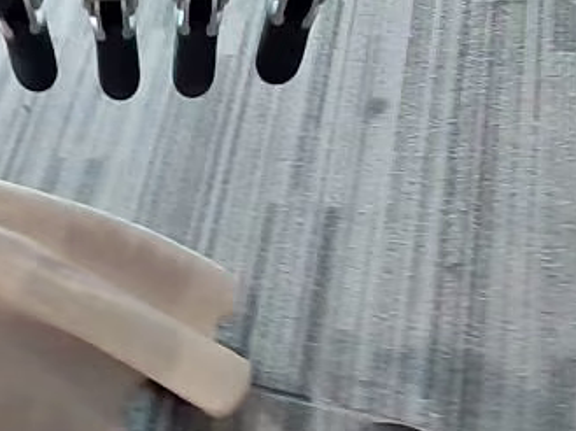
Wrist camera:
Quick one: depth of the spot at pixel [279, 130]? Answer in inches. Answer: 29
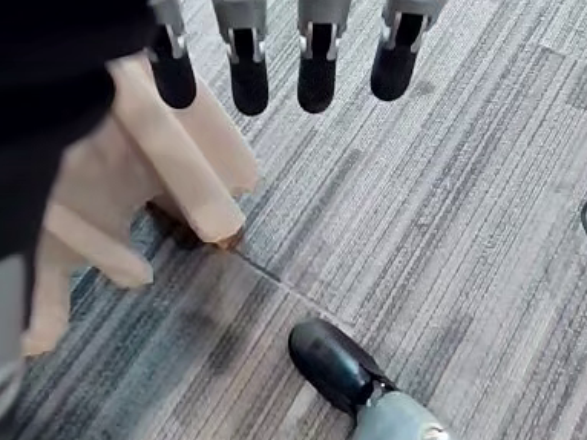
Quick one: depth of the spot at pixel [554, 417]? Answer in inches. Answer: 22
